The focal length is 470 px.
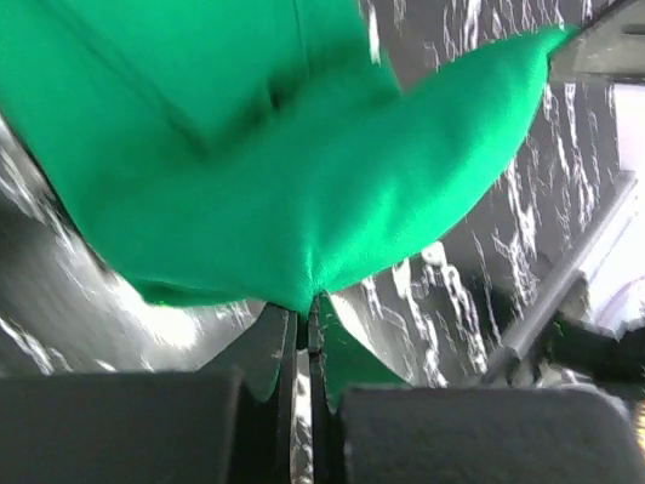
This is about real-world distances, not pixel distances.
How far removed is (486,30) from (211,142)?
29.2 cm

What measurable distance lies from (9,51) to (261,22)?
0.411 ft

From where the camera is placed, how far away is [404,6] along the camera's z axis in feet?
1.102

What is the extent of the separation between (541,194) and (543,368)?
0.221 meters

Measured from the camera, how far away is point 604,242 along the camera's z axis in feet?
2.256

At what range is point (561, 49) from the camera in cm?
22.3

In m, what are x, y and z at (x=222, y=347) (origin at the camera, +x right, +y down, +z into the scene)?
(-0.062, 0.065, 0.289)

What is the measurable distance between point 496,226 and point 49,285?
40.3 centimetres

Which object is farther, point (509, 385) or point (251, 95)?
point (509, 385)

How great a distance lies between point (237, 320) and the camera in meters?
0.292

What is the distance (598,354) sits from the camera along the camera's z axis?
55.2 centimetres

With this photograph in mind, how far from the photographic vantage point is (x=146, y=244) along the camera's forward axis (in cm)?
21.0

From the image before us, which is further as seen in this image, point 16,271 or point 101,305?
point 101,305

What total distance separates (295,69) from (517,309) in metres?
0.405

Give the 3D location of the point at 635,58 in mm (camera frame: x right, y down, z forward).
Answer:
(146, -86, 221)

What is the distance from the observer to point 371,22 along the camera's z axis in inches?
12.55

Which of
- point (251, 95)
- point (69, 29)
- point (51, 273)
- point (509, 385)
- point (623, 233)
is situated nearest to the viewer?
point (69, 29)

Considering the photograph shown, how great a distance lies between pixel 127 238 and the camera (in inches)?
8.42

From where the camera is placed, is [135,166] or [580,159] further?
[580,159]

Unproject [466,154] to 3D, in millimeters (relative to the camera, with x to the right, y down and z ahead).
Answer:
(53, -32, 174)

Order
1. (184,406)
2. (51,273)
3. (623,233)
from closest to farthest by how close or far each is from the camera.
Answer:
1. (184,406)
2. (51,273)
3. (623,233)

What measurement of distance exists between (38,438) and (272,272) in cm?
10.9

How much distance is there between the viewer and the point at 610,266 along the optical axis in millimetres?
719
